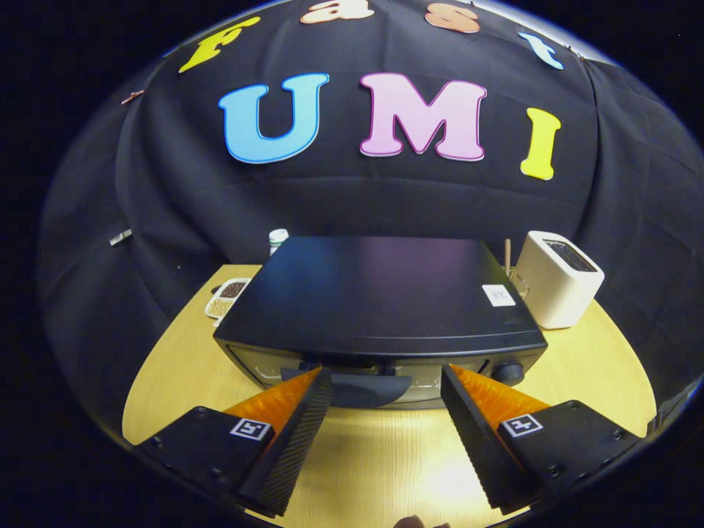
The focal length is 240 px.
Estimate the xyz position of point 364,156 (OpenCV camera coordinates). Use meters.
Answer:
(0.027, -0.364, 0.646)

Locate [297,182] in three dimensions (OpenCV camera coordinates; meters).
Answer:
(-0.176, -0.289, 0.695)

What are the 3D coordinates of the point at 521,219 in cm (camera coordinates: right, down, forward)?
(61.4, -19.9, 71.6)

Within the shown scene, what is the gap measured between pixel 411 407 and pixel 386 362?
0.146 meters

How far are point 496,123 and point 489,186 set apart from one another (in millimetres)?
261

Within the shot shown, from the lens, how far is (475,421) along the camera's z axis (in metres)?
0.071

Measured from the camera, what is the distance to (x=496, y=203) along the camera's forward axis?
0.694 meters

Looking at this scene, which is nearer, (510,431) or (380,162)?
(510,431)

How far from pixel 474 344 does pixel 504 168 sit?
748 millimetres

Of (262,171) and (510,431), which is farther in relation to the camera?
(262,171)

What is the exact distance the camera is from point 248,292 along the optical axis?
25.4 cm

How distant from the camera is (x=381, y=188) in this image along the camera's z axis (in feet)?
2.301

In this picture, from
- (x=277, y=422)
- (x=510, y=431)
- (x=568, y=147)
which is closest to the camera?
(x=510, y=431)

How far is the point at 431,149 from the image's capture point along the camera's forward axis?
618mm

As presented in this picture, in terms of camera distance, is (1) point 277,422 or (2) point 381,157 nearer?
(1) point 277,422

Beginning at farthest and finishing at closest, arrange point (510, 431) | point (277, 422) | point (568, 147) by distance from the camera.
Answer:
1. point (568, 147)
2. point (277, 422)
3. point (510, 431)

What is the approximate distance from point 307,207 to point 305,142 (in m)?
0.240

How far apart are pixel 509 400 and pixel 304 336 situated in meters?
0.165

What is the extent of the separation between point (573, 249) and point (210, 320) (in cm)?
80.5

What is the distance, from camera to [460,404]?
94 mm

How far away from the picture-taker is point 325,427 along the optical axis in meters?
0.246

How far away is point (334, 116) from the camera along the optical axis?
0.586m

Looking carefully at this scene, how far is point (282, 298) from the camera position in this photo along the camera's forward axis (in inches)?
9.57
